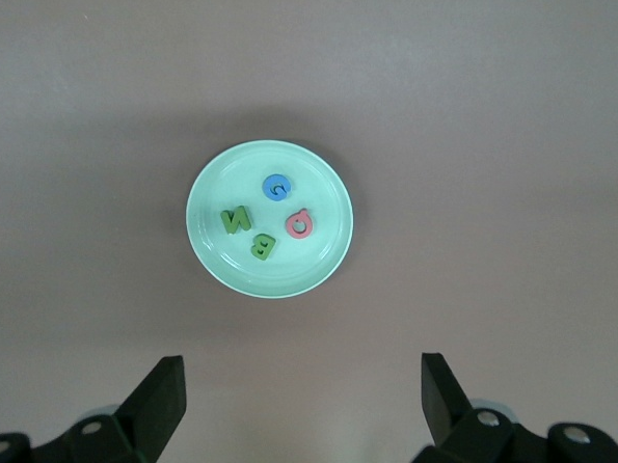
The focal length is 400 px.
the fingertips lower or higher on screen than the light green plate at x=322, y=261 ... lower
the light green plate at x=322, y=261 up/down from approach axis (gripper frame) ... 3.8 centimetres down
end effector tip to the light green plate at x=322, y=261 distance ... 34.5 centimetres
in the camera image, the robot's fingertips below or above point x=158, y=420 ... above
